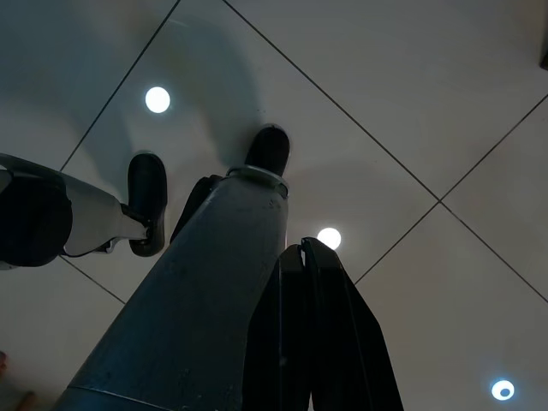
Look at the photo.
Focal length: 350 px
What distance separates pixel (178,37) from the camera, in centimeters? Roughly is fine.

57 centimeters

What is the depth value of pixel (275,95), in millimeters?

578 millimeters

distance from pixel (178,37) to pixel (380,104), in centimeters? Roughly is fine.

35 centimeters

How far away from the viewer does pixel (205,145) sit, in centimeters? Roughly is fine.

60 centimeters

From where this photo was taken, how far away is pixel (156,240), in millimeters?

550 millimeters

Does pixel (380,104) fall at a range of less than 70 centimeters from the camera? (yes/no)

yes

